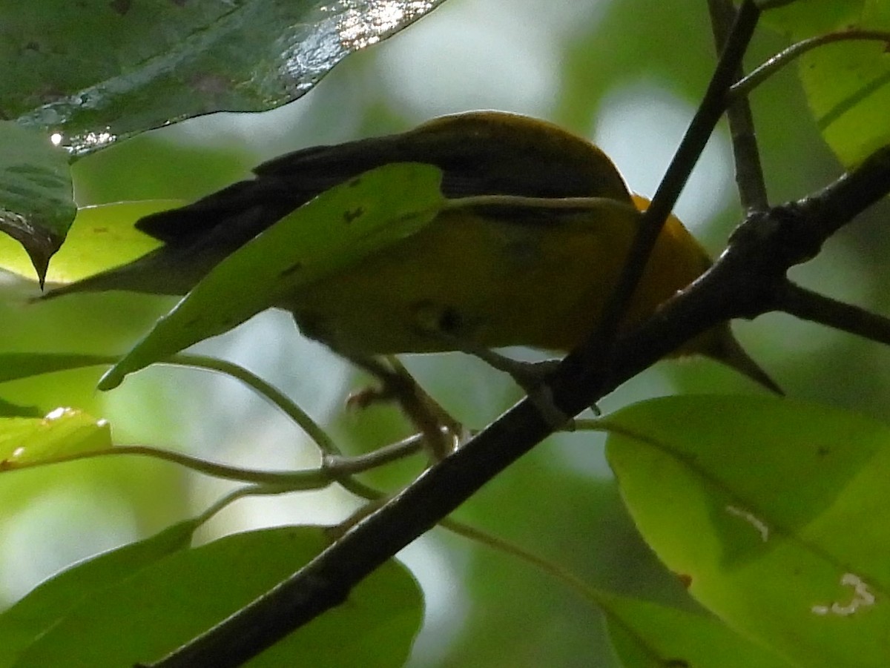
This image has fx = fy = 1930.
Q1. How wide does the curved stem at (262, 392) measure in cm?
A1. 0.2 cm

Q2. How wide is the yellow bird from the gripper's point of view in cm?
A2. 4.6 cm

Q3. whats closer to the camera the yellow bird or the curved stem at (262, 392)
A3. the curved stem

